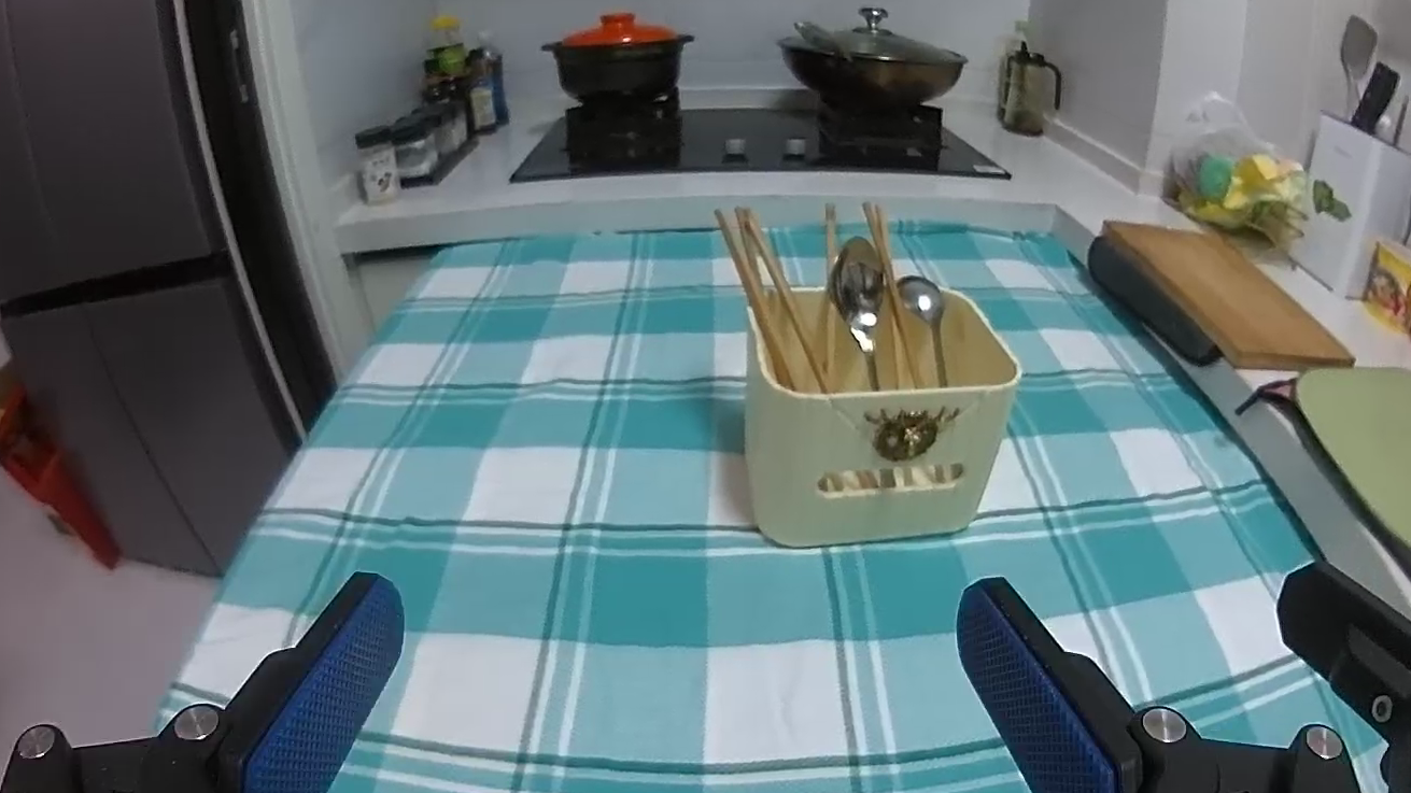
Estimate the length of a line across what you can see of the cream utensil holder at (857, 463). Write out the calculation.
Real size ≈ 15.2 cm
Edges: (883, 317), (883, 539)
Size in the image = 539 - 317 = 222 px
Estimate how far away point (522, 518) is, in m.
0.456
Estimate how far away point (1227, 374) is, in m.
0.466
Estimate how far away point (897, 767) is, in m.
0.293
